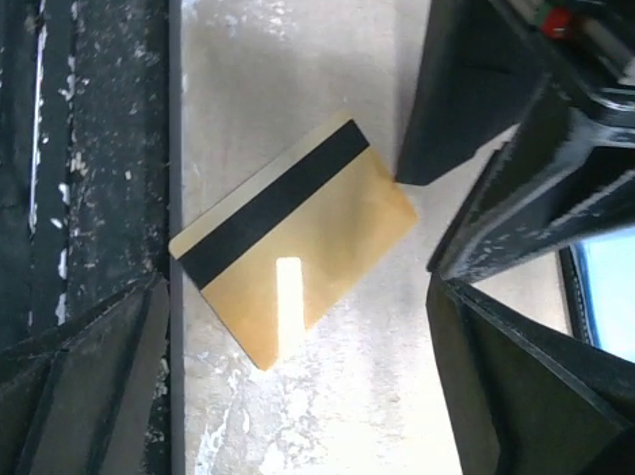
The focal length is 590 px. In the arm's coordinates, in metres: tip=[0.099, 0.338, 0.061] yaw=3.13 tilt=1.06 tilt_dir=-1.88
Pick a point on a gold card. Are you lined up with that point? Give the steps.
Gold card: pixel (293, 237)
Spot straight below the gripper: (226, 265)
Gap right in the image ~ 0.024 m
Gap up in the image ~ 0.010 m
Image right, in the arm's axes = (cos(yaw), sin(yaw)) = (cos(3.13), sin(3.13)) = (-1.000, 0.012)
Image up, in the arm's axes = (-sin(yaw), cos(yaw)) = (-0.012, -1.000)
Move = gap right * image right + gap up * image up = 0.024 * (-1.000, 0.012) + 0.010 * (-0.012, -1.000) = (-0.024, -0.010) m
Goal = tip + move = (0.099, 0.338) + (-0.024, -0.010) = (0.075, 0.328) m
Length of the move = sqrt((-0.024)**2 + (-0.010)**2) = 0.026 m
Lined up (within 0.02 m)? 0.026 >= 0.02, so no
